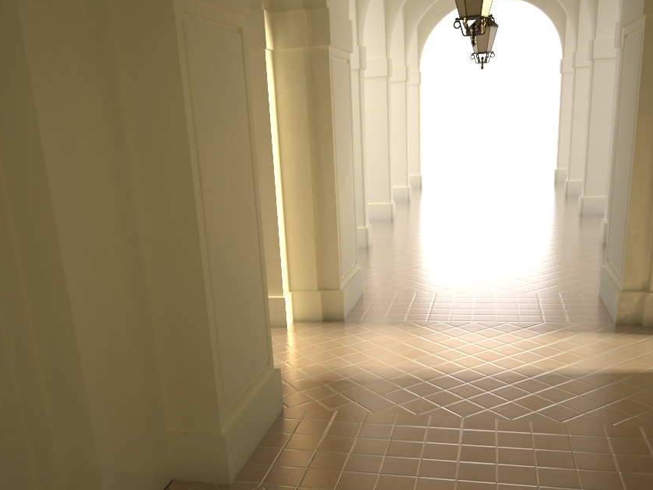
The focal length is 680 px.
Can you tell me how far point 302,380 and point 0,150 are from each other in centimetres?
422

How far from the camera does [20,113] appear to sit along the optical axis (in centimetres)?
388

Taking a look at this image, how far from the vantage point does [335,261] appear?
9.38 metres

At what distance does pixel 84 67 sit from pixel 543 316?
22.4 ft

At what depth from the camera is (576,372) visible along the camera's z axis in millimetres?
7129

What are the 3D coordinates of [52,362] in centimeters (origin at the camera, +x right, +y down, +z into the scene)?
(-174, 74, 417)

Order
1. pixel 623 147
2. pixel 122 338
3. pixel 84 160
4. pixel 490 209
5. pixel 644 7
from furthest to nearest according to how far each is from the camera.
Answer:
pixel 490 209 > pixel 623 147 > pixel 644 7 > pixel 122 338 > pixel 84 160

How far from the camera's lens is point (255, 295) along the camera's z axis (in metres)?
6.01

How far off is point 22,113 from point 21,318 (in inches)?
47.2

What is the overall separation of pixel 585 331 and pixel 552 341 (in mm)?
589

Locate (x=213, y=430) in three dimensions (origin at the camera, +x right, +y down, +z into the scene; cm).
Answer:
(-89, 146, 515)

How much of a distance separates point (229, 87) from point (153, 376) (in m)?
2.35

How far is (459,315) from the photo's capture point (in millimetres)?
9388

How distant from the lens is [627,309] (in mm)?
8583

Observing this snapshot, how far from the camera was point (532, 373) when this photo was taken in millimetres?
7148

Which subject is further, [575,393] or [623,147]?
[623,147]

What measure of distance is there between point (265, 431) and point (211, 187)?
2329 millimetres

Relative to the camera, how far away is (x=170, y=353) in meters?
5.10

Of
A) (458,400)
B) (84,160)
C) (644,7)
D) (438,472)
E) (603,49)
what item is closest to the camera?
(84,160)

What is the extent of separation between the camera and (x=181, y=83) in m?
4.68

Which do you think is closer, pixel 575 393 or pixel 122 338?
pixel 122 338

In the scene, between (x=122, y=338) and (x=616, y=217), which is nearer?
(x=122, y=338)

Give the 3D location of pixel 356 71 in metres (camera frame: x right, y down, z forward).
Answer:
(0.59, -3.39, 14.00)
